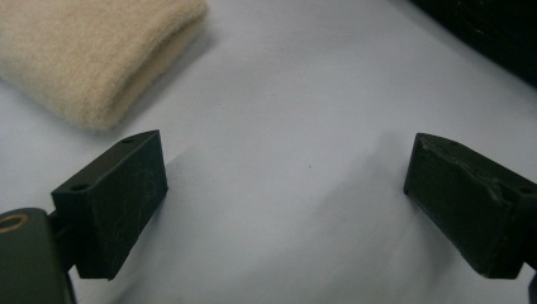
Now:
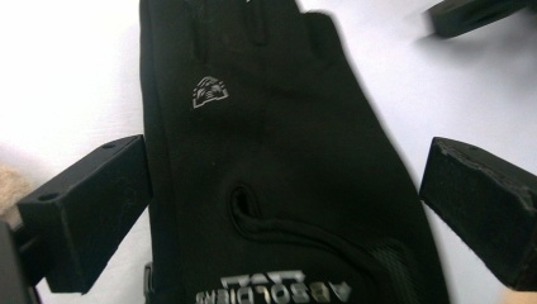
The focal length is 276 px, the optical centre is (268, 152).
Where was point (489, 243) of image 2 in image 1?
on the gripper
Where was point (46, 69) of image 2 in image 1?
out of view
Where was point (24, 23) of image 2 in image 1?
out of view
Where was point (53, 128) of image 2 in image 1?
out of view
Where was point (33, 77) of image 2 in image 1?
out of view
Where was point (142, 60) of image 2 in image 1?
out of view
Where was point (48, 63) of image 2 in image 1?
out of view
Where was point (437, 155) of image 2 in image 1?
on the gripper
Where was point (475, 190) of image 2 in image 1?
on the gripper
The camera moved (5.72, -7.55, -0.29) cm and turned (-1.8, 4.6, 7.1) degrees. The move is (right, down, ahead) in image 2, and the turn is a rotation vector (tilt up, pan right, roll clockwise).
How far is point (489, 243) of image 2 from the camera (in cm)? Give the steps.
Same point in image 1: it moves with the camera, so can't triangulate
Depth by eye ≈ 5.9 cm
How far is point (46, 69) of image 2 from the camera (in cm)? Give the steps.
Same point in image 1: out of view, so can't triangulate
Depth by eye ≈ 15.6 cm
